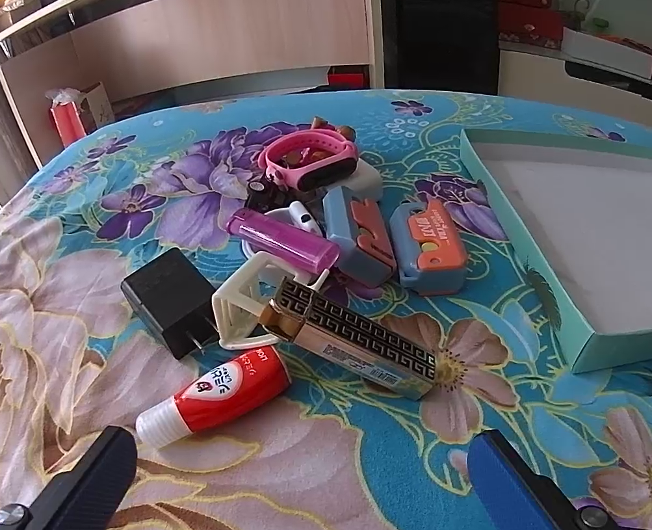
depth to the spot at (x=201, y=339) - 0.20 m
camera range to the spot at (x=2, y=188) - 1.13 m
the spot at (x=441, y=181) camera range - 0.32 m
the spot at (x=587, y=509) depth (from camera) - 0.06 m
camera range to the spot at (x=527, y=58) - 1.13 m
